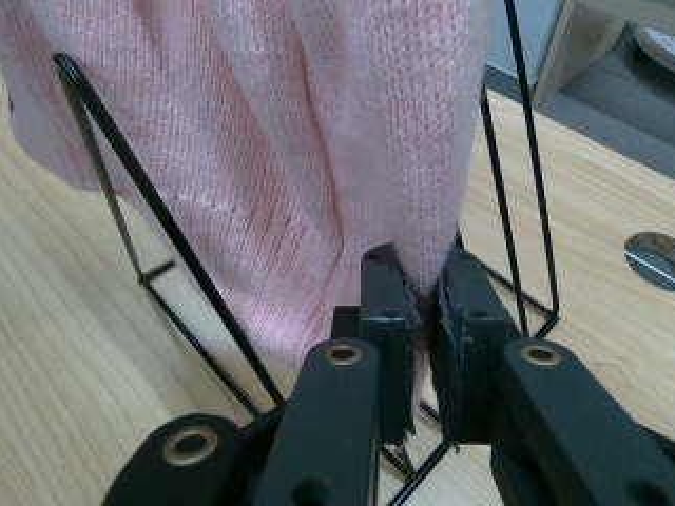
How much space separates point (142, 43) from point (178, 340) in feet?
0.593

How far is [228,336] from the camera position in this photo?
0.259 metres

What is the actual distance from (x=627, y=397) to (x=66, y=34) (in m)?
0.274

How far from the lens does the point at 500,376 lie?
0.068 m

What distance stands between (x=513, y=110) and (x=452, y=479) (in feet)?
1.010

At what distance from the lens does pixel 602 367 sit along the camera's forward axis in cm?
23.7

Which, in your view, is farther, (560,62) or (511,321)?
(560,62)

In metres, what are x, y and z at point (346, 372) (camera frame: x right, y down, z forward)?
(0.001, 0.017, 0.066)

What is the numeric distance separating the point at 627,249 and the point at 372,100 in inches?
11.08

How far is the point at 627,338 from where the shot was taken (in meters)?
0.248

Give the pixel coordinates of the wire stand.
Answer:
(159, 213)

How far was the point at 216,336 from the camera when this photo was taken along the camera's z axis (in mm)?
260

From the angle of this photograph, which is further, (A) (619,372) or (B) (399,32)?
(A) (619,372)

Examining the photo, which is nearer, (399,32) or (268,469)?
(268,469)

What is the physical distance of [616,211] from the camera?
30.9 centimetres

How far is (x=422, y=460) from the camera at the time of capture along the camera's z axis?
212mm

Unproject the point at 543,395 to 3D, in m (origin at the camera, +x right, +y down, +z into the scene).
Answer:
(0.027, 0.019, 0.058)

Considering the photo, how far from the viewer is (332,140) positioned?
0.354 ft

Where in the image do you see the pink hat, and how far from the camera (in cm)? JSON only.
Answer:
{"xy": [300, 135], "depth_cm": 11.5}
